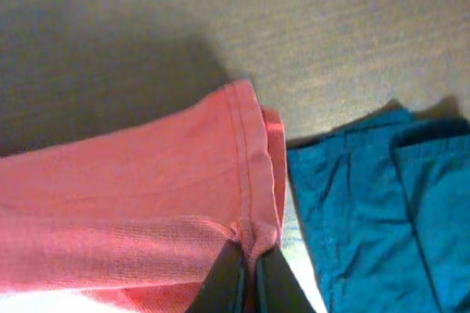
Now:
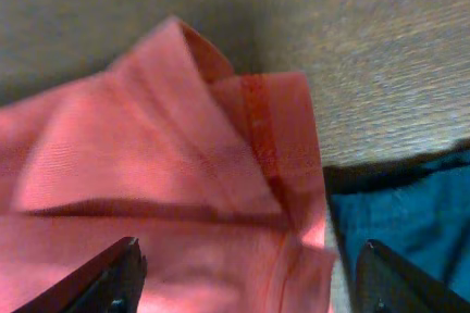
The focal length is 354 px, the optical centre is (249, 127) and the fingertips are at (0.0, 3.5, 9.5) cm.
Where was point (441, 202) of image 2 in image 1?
[326, 152]
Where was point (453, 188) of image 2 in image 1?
[331, 146]
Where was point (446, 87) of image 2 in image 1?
[328, 106]
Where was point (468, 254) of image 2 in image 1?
[338, 172]
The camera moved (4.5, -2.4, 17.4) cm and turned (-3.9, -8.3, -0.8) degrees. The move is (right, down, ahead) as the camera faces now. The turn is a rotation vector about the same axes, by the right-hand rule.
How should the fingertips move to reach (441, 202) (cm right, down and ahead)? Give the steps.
In image 1: (326, 152)
Lens distortion: small
Corrected for the turn = (326, 152) rotated by (3.9, 8.3, 0.8) degrees = (381, 130)
Shift in y = 130 - 202 = -72 px
Pixels from centre = 130 - 127 = 3 px
Depth = (focal length × move down - pixels from centre × move ahead) / shift = (354 × (-2.4) - 3 × 17.4) / (-72) = (-849.6 - 52.2) / (-72) = -901.8 / (-72) = 12.5 cm
Right of the camera = (x - centre x) × depth / focal length = (441 - 249) × 12.5 / 354 = 6.8 cm
Down from the camera = (y - centre y) × depth / focal length = (202 - 127) × 12.5 / 354 = 2.6 cm
Offset = (right, down, depth) - fingertips = (6.8, 2.6, 12.5) - (0.0, 3.5, 9.5) = (6.8, -0.9, 3.0) cm
Between the fingers? no
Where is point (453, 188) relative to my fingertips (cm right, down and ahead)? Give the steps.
In image 1: (331, 146)
Lens distortion: small
Corrected for the turn = (331, 146) rotated by (3.9, 8.3, 0.8) degrees = (387, 124)
Shift in x = 387 - 453 = -66 px
Pixels from centre = 387 - 249 = 138 px
Depth = (focal length × move right - pixels from centre × move ahead) / shift = (354 × 4.5 - 138 × 17.4) / (-66) = (1593 - 2401.2) / (-66) = -808.2 / (-66) = 12.2 cm
Right of the camera = (x - centre x) × depth / focal length = (453 - 249) × 12.2 / 354 = 7.0 cm
Down from the camera = (y - centre y) × depth / focal length = (188 - 127) × 12.2 / 354 = 2.1 cm
Offset = (right, down, depth) - fingertips = (7.0, 2.1, 12.2) - (0.0, 3.5, 9.5) = (7.0, -1.4, 2.7) cm
Between the fingers? no
